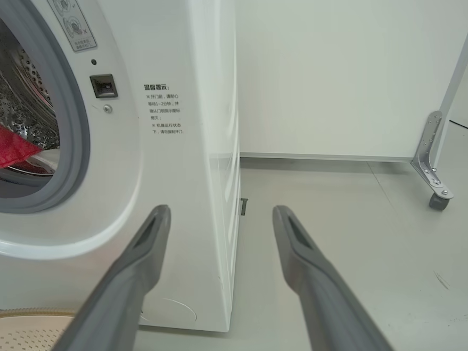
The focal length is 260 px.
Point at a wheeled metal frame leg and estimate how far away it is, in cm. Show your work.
Location: (442, 195)
Edge pixels: (425, 126), (436, 208)
Span in pixels = sqrt((436 - 425)**2 + (208 - 126)**2) = 83 px
Physical span ~ 24.1 cm
Distance from the camera = focal length * physical span / span in pixels = 260 * 24.1 / 83 = 75.5 cm
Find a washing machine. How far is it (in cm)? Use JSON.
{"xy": [96, 73], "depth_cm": 23.0}
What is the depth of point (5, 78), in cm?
55.8
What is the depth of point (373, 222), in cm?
70.0
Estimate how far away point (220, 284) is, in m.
0.373
